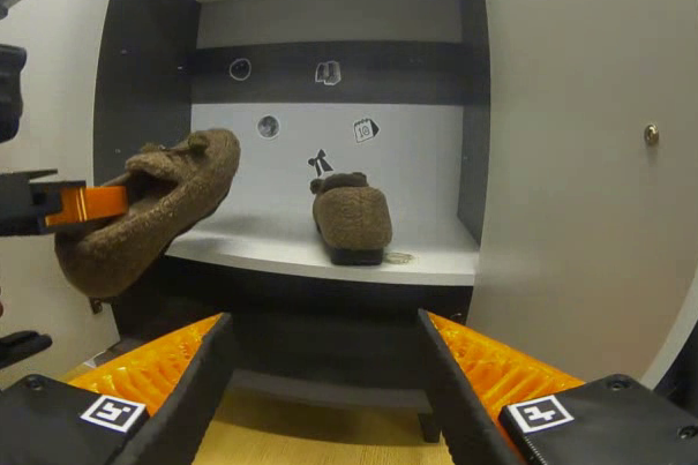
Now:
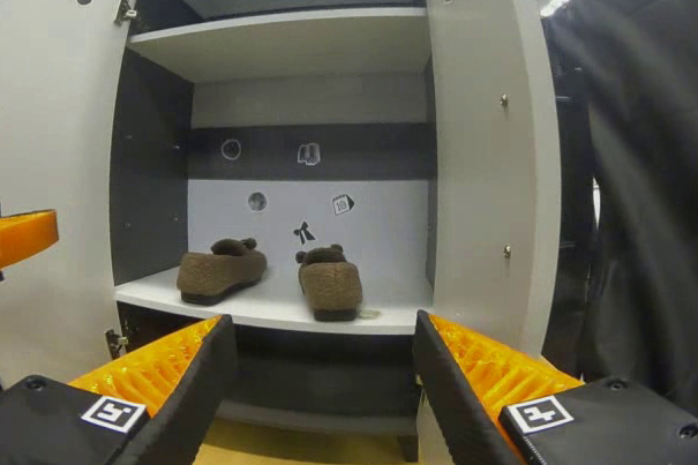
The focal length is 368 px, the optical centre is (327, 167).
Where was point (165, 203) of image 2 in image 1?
[164, 129]
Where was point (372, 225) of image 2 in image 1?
[399, 154]
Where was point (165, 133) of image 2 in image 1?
[166, 51]
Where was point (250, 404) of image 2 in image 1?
[255, 361]
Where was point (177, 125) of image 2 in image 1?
[180, 45]
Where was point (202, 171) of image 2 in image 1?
[207, 94]
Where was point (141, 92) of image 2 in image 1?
[138, 5]
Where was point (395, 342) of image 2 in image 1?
[423, 297]
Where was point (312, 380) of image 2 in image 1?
[325, 332]
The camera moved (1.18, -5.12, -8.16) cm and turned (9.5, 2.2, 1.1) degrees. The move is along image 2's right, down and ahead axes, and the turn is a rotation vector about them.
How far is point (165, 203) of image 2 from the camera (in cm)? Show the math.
Match in image 1: (164, 129)
Lens distortion: too large to triangulate
Depth by eye: about 69.8 cm
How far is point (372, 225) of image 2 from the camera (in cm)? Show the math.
Match in image 1: (399, 154)
Lens distortion: too large to triangulate
Depth by eye: about 74.1 cm
